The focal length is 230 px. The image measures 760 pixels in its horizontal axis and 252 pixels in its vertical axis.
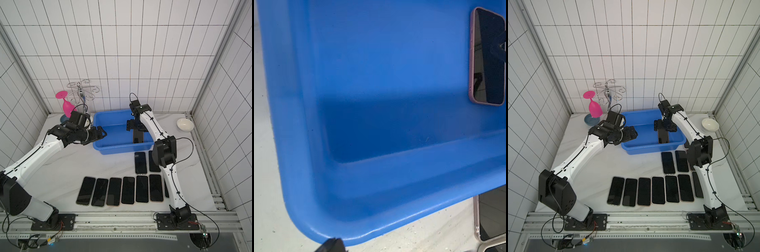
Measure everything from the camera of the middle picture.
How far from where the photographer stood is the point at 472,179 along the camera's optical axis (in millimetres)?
203

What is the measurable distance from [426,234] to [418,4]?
12.21 inches

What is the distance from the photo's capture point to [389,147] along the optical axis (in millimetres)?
305

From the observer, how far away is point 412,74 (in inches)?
12.41

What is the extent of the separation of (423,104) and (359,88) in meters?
0.09

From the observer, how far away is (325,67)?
0.28m

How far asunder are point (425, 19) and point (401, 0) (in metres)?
0.04

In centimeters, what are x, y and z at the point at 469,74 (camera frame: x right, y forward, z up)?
(14.3, 33.9, 7.6)

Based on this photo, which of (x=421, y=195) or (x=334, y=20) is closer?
(x=421, y=195)

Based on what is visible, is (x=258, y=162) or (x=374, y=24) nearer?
(x=258, y=162)

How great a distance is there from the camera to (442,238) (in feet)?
1.11

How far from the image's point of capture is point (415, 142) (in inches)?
12.42

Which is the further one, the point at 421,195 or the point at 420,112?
the point at 420,112

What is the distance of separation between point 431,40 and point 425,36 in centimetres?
1.2

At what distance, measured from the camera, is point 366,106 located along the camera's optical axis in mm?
296

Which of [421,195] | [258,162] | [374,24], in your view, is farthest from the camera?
[374,24]

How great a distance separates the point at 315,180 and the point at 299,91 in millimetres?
58

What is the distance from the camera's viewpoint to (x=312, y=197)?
162mm

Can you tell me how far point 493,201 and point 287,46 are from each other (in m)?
0.36

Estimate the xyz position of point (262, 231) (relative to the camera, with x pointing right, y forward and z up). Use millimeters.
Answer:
(-113, 269, -99)

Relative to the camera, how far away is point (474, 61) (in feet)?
1.10

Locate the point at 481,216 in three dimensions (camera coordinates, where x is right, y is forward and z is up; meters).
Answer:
(0.168, 0.353, -0.139)

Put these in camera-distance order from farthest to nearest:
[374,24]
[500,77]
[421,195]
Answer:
[500,77] > [374,24] > [421,195]
